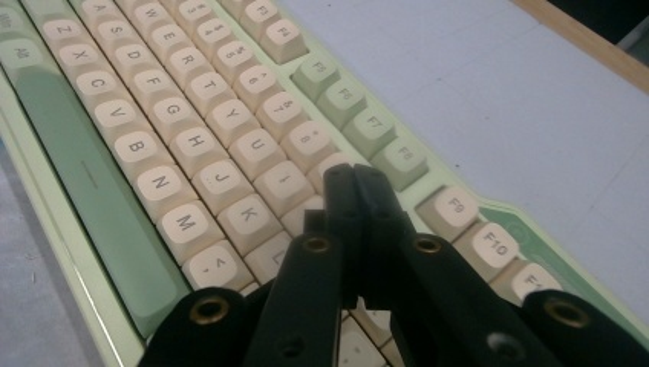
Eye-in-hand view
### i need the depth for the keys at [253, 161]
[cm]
12.9

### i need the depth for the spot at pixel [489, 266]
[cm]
11.8

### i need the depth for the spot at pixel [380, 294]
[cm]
8.0

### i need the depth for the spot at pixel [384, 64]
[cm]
22.4

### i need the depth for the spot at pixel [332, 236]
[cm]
7.5

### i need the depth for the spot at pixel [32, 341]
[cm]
11.3

